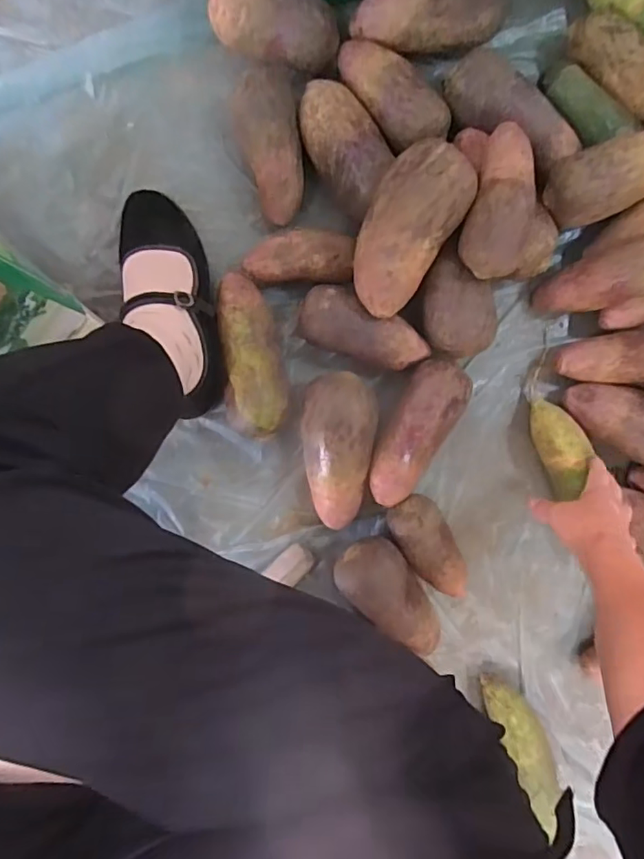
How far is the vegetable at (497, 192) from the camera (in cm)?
53.9
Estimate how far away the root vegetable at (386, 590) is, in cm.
61.7
